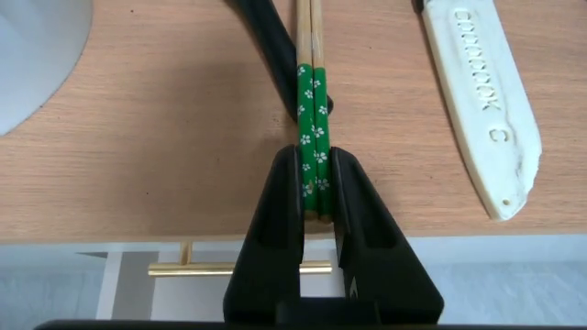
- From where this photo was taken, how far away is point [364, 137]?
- 16.6cm
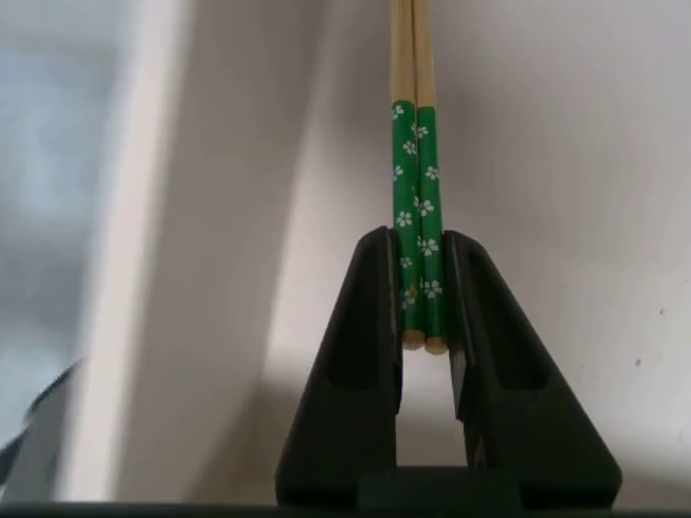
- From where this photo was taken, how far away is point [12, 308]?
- 79.1cm
